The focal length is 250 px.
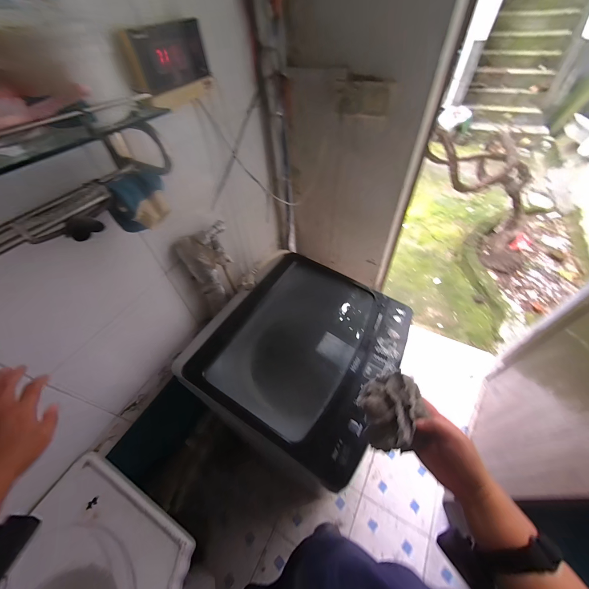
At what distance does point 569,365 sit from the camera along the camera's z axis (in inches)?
46.24

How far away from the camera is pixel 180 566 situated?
1.700 feet

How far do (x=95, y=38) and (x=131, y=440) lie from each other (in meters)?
0.98

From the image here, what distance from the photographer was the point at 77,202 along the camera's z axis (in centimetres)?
38.3

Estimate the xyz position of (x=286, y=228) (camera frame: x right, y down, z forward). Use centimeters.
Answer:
(-3.5, -29.9, 113.5)

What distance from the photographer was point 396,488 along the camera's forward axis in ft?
4.13

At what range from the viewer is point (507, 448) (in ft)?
3.49

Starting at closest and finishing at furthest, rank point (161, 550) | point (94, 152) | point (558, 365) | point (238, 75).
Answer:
point (94, 152), point (161, 550), point (238, 75), point (558, 365)

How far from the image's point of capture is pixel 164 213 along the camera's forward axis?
47.4 centimetres

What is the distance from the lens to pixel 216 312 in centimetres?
86.1

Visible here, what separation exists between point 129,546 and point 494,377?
1.93 meters

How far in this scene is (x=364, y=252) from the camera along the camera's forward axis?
1.21m

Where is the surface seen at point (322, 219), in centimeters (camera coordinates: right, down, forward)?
(12.9, -34.1, 114.5)

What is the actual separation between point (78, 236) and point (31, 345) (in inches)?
12.53

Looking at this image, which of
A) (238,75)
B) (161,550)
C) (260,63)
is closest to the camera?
(161,550)

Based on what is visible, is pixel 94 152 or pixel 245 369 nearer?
pixel 94 152

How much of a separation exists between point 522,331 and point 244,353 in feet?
7.48

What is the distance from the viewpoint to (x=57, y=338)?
22.11 inches

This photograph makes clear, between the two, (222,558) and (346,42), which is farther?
(222,558)

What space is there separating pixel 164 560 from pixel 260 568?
871 mm

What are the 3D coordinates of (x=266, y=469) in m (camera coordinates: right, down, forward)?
(-0.140, 0.886, 1.265)

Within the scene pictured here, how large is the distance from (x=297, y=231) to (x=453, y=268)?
1.93 meters

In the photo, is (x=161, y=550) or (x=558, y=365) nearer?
(x=161, y=550)
